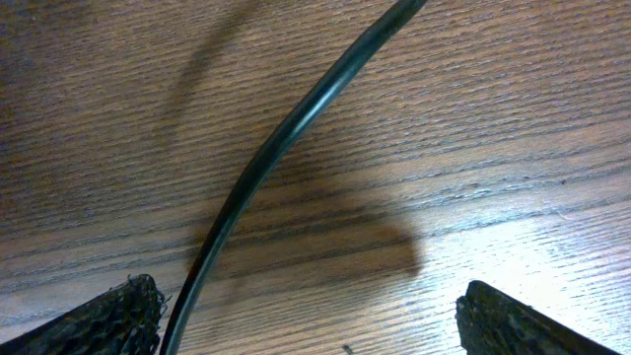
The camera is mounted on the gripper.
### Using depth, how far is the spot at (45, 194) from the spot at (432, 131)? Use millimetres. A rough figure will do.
About 136 mm.

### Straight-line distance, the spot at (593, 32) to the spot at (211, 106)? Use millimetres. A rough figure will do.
About 138 mm.

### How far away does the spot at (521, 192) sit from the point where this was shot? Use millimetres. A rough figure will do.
About 117 mm.

